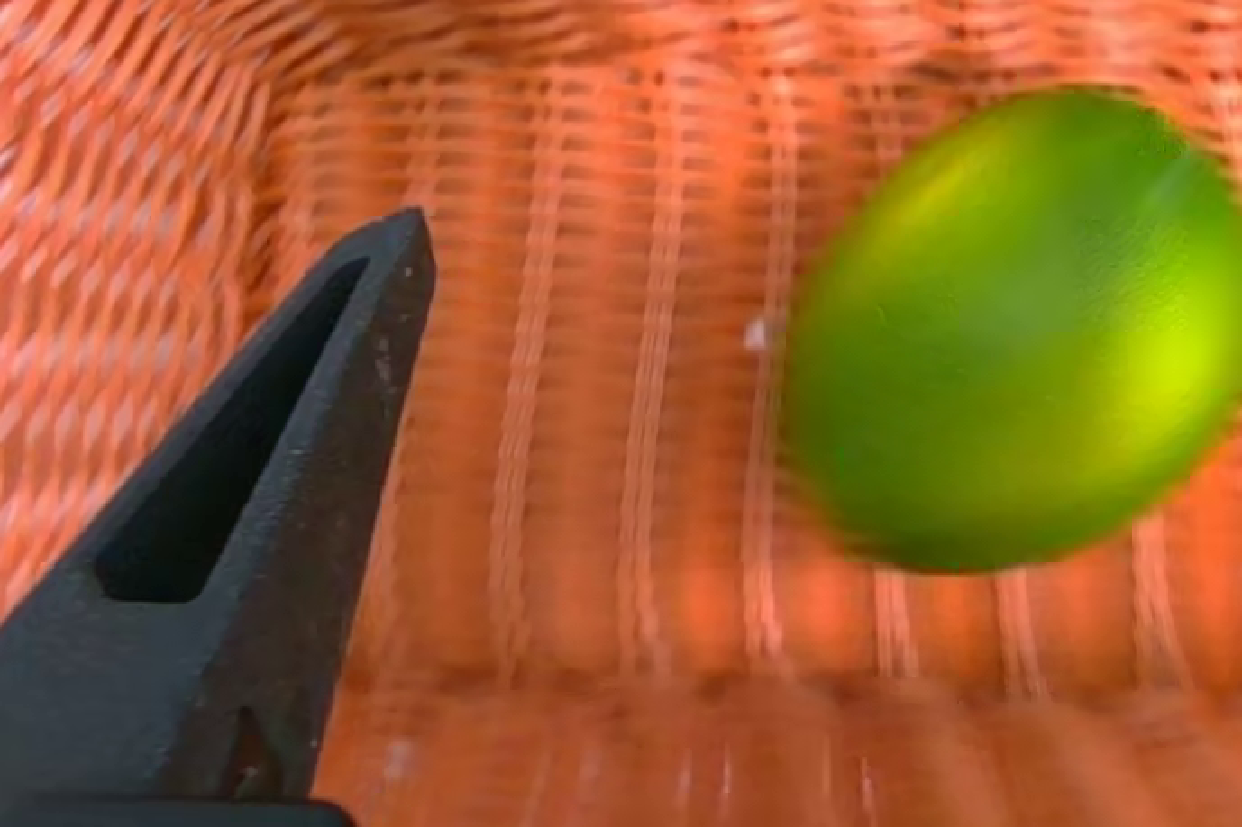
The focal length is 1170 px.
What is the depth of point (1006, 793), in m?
0.185
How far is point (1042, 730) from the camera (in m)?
0.203
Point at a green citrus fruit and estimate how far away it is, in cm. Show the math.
Position in the image: (1021, 357)
Endpoints: (837, 525), (1206, 155)
Apparent span = sqrt((1206 - 837)^2 + (525 - 155)^2) = 523 px
Actual span ≈ 9.0 cm
Distance = focal length * actual span / apparent span = 1170 * 9.0 / 523 = 20.1 cm
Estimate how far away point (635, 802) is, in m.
0.183
